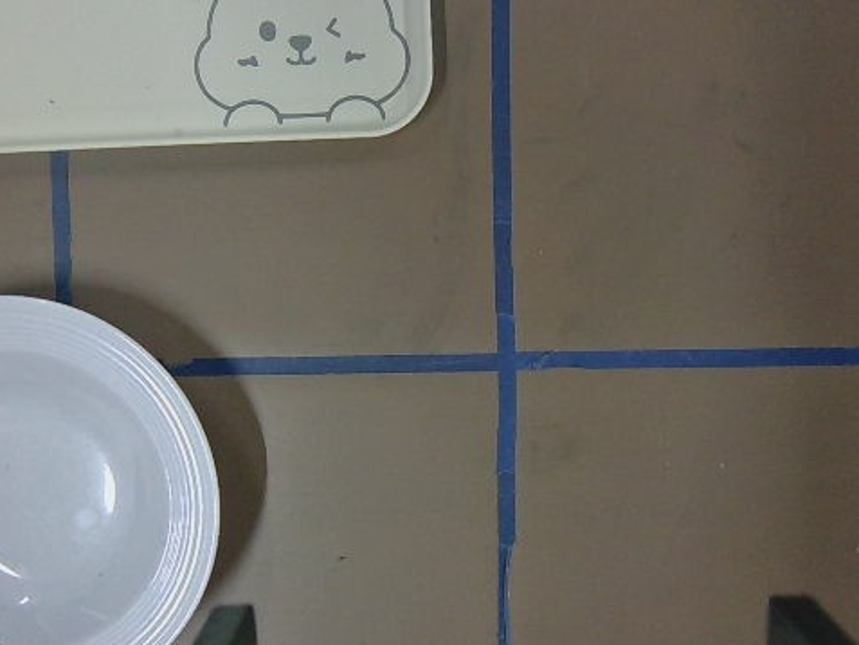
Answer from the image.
<question>Do we move right or left to line up with the white round plate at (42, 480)?</question>
<answer>Confirmed: left.</answer>
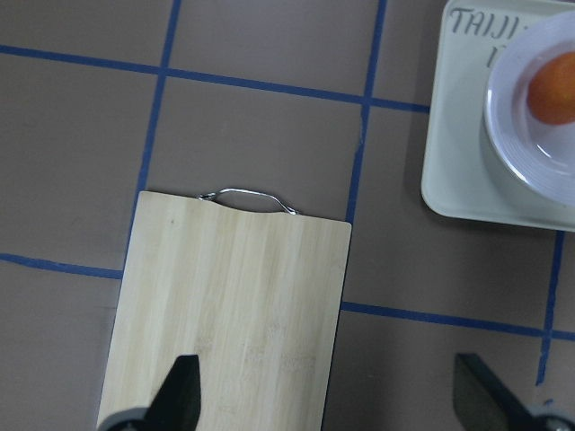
<question>Do we move right or left to line up with the white round plate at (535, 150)?</question>
<answer>Confirmed: right.</answer>
